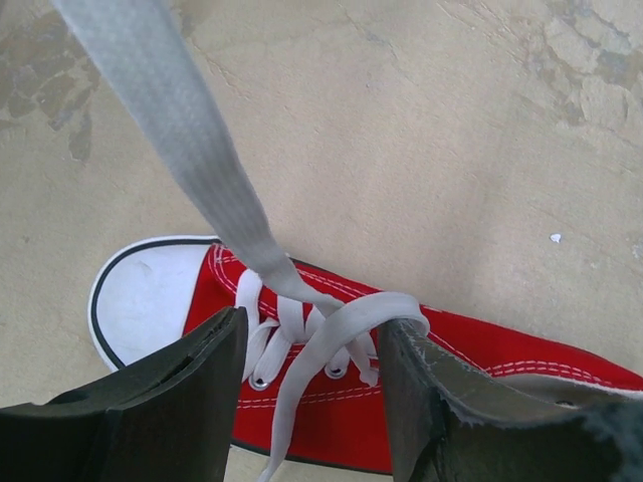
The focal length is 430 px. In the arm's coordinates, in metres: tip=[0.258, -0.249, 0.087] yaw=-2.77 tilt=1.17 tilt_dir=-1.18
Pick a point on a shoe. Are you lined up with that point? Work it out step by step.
Shoe: pixel (165, 283)
Where the gripper would land if lowered vertically: (315, 328)
Offset right in the image ≈ -0.063 m
Offset up in the image ≈ 0.018 m
Image right, in the arm's axes = (cos(yaw), sin(yaw)) = (cos(-2.77), sin(-2.77)) = (-0.932, -0.363)
Image up, in the arm's axes = (-sin(yaw), cos(yaw)) = (0.363, -0.932)
Move = offset right × image right + offset up × image up = -0.063 × (-0.932, -0.363) + 0.018 × (0.363, -0.932) = (0.065, 0.006) m
Target = tip + move = (0.258, -0.249) + (0.065, 0.006) = (0.323, -0.243) m
Length of the move = √(0.065² + 0.006²) = 0.065 m
Lined up (within 0.02 m)? 0.065 ≥ 0.02, so no
